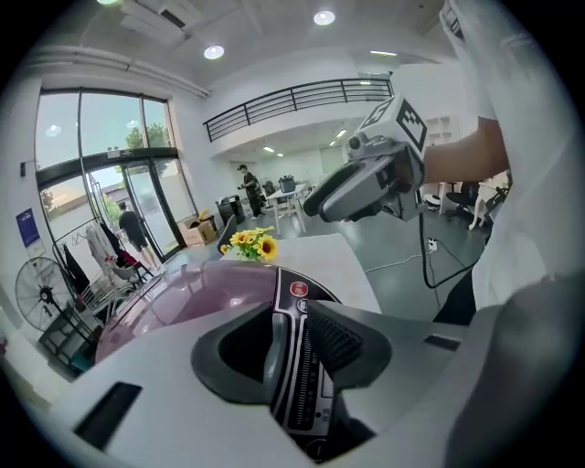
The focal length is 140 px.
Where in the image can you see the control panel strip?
(296,361)

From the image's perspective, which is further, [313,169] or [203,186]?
[313,169]

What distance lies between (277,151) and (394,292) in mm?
6224

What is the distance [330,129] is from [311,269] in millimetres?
5251

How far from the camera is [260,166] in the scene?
19.226 ft

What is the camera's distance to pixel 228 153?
15.961 ft

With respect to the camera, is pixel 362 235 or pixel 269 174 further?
pixel 269 174

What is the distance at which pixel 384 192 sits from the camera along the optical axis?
0.129m

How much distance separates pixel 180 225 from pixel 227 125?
3.514 meters

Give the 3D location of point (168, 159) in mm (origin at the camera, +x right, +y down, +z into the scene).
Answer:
(-3304, -2073, 2790)

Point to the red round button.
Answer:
[299, 289]

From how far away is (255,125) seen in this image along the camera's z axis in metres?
3.550

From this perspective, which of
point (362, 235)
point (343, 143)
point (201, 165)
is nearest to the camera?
point (362, 235)

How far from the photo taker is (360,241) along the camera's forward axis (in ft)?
6.264

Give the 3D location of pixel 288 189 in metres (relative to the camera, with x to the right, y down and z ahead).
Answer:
(-0.011, -0.759, 2.255)

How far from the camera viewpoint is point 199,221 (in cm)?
329.5

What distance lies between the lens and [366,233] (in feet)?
6.771

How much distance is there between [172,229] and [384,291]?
4.302 meters

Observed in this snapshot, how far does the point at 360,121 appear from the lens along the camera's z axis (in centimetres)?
333.1
